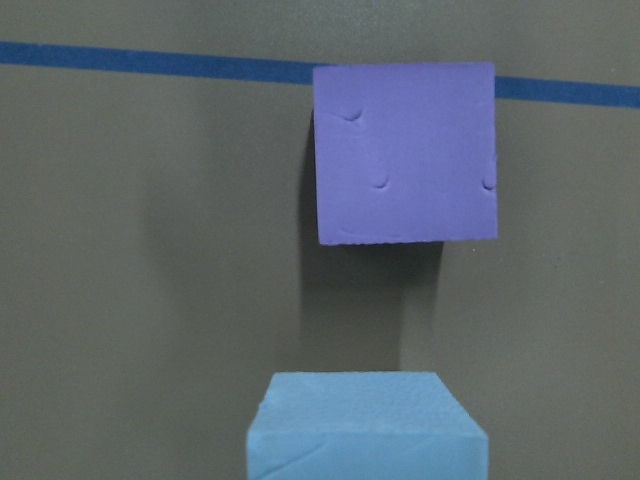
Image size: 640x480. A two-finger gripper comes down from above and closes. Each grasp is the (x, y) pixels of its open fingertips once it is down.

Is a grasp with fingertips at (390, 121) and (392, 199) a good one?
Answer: No

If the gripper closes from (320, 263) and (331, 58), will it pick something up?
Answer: Yes

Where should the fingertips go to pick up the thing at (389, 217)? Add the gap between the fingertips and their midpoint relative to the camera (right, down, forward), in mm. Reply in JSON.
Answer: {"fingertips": [[387, 57], [395, 260]], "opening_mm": 81, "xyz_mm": [28, -31, 184]}

